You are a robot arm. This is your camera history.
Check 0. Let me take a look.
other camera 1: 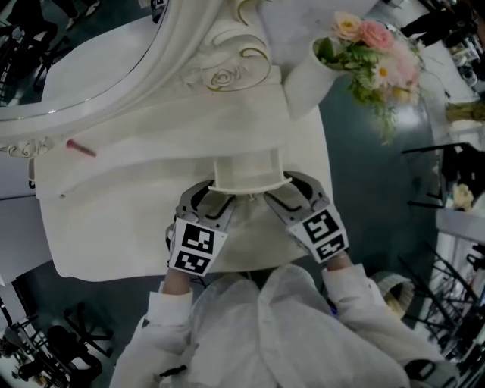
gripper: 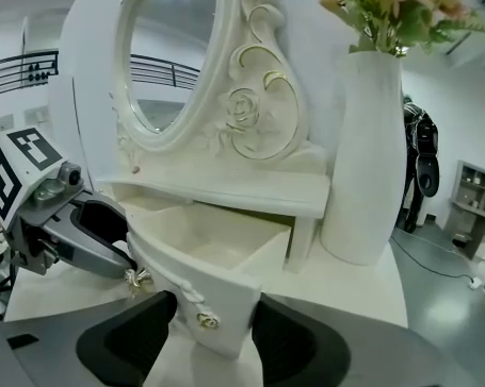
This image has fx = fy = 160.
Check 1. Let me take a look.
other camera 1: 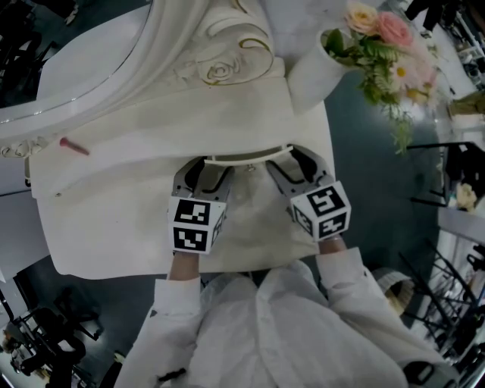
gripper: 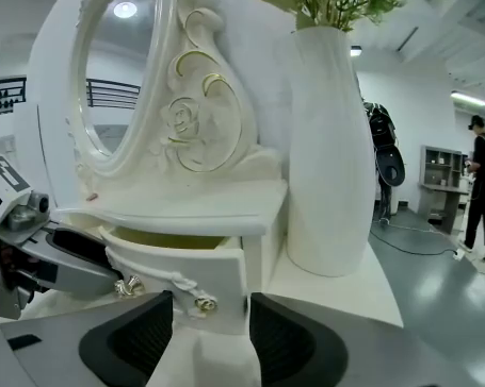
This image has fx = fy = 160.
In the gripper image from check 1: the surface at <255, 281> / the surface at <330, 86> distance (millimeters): 182
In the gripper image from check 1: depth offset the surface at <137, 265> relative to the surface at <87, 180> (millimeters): -301
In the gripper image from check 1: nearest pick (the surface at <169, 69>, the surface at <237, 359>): surface at <237, 359>
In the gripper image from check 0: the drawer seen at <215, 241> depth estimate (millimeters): 172
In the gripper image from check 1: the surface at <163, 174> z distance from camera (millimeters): 262
